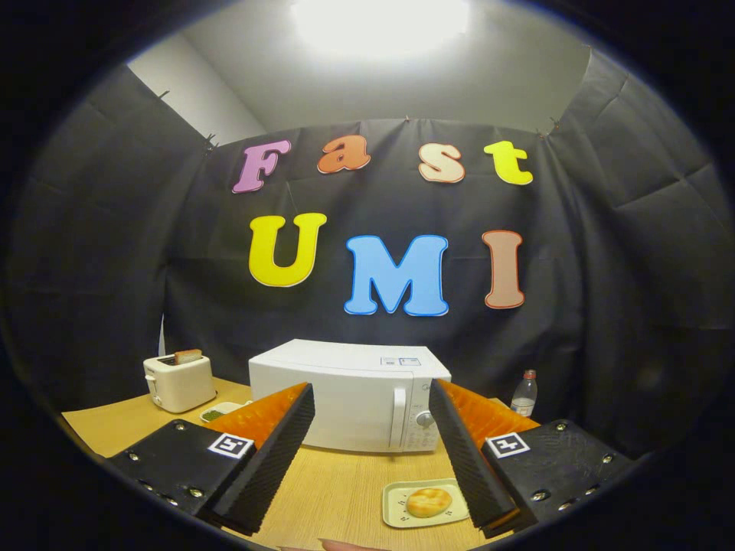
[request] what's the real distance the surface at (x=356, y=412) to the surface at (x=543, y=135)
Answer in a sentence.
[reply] They're about 1530 millimetres apart.
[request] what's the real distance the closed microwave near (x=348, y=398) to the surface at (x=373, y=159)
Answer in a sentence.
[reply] They're about 962 millimetres apart.
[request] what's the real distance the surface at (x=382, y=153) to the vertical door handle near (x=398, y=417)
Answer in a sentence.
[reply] They're about 1040 millimetres apart.
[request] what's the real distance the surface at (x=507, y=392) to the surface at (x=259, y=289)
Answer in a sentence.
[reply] They're about 982 millimetres apart.
